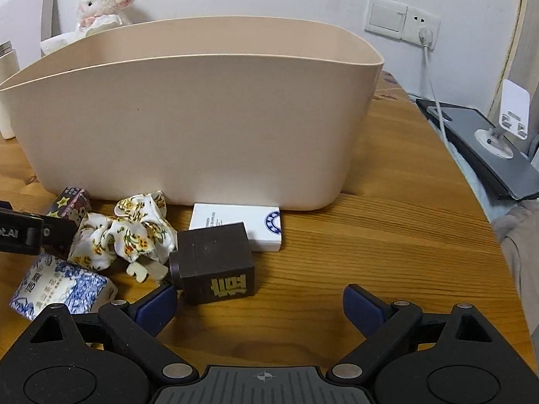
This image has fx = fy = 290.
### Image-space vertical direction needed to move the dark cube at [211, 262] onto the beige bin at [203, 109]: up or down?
up

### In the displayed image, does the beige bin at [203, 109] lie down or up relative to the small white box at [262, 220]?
up

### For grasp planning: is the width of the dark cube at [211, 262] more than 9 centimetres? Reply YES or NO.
NO

